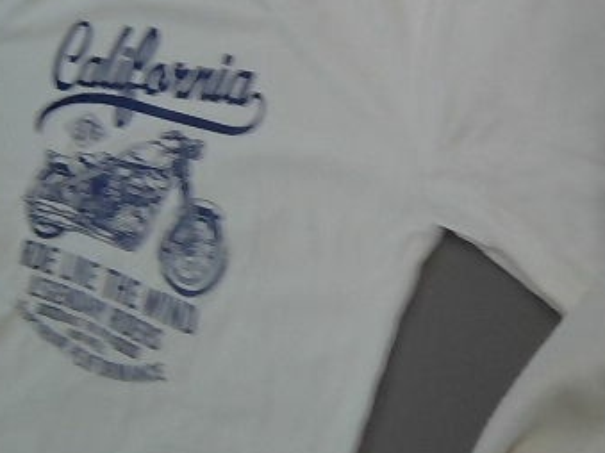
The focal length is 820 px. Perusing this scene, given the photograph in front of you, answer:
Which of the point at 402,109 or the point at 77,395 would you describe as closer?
the point at 402,109

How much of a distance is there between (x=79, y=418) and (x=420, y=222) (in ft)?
0.836

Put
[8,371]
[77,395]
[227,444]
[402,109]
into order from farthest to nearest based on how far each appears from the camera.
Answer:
[8,371]
[77,395]
[227,444]
[402,109]

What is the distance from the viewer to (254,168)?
0.465 meters

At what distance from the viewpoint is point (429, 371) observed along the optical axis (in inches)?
16.21

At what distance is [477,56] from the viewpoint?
39.8 cm

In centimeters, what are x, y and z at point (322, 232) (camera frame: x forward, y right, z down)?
(44.3, 1.1, 0.3)

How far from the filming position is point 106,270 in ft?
1.716

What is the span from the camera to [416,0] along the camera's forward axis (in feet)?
1.390

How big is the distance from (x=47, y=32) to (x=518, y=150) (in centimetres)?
35.8

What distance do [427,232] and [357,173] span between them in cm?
5.0

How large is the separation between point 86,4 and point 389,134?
25.2cm

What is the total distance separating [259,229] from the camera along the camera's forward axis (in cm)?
46.1

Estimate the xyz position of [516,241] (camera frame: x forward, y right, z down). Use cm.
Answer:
(37.8, 10.0, 0.7)

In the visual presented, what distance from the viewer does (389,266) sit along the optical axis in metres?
0.424

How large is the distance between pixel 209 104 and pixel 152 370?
157 millimetres

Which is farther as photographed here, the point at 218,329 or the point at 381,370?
the point at 218,329

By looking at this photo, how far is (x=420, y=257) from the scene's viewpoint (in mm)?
415

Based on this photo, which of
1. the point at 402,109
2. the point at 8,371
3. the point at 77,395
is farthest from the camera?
the point at 8,371

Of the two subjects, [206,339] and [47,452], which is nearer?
[206,339]

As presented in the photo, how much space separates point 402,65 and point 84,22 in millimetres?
244

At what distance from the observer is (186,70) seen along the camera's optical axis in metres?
0.499

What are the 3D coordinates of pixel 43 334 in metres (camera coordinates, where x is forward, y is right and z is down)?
(0.557, -0.163, 0.068)
